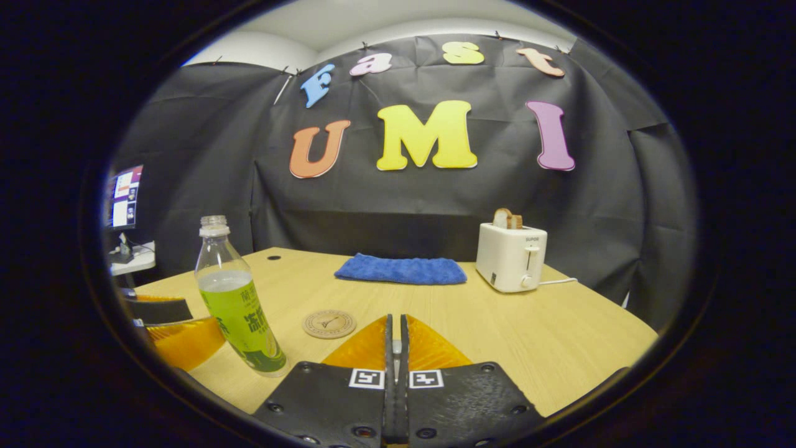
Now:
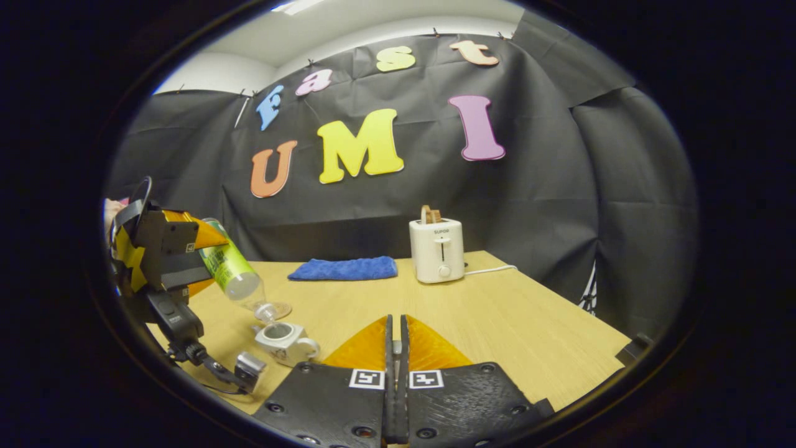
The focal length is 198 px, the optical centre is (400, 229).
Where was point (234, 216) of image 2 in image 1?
[265, 196]
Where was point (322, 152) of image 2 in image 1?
[382, 135]
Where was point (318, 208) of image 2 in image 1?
[372, 196]
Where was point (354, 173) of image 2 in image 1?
[420, 163]
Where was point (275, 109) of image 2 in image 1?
[324, 87]
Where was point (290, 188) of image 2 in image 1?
[339, 171]
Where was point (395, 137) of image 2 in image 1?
[469, 131]
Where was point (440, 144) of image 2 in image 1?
[516, 146]
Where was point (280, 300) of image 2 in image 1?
[331, 305]
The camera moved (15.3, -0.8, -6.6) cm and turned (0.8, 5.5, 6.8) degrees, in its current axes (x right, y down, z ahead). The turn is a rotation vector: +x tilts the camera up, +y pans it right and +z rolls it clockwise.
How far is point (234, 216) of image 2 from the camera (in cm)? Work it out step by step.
Same point in image 1: (265, 196)
Lens distortion: too large to triangulate
Depth by eye: about 82.6 cm
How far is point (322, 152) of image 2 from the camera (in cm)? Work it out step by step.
Same point in image 1: (382, 135)
Lens distortion: too large to triangulate
Depth by eye: about 73.7 cm
